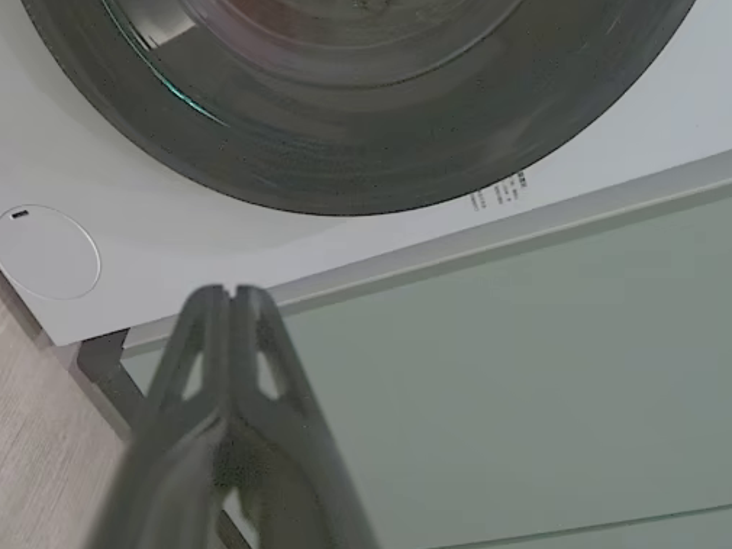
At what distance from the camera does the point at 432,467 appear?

Maybe 83.9 cm.

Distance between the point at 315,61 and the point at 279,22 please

They're about 4.2 cm apart.

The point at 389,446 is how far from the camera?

It's 82.4 cm away.

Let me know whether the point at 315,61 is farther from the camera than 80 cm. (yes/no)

no

